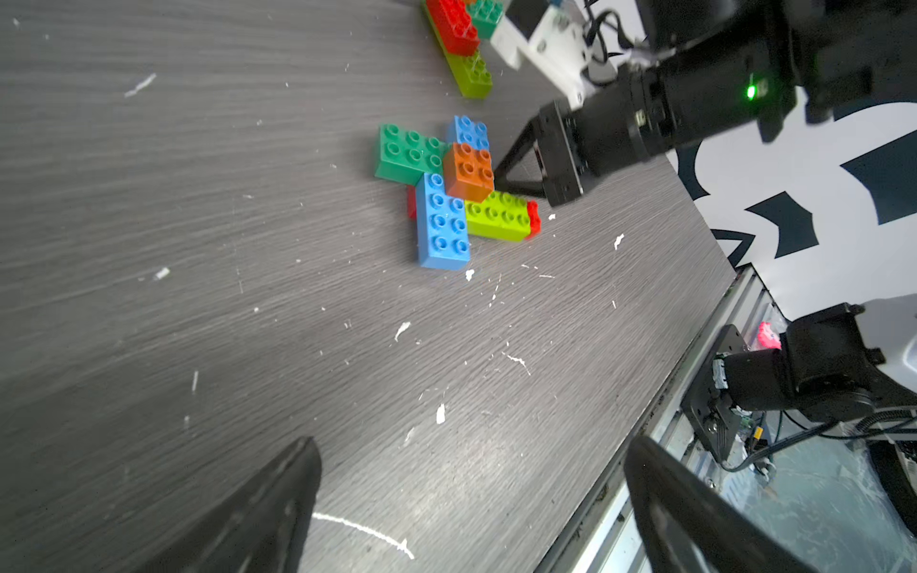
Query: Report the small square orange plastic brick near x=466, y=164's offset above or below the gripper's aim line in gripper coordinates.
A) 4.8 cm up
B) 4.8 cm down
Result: A
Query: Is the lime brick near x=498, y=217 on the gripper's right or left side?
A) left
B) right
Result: B
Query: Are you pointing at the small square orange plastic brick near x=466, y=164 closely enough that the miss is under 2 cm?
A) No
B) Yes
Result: A
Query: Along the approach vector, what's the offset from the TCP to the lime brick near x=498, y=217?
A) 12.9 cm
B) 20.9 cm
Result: B
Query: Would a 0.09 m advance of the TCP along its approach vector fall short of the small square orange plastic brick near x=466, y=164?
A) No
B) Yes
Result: B
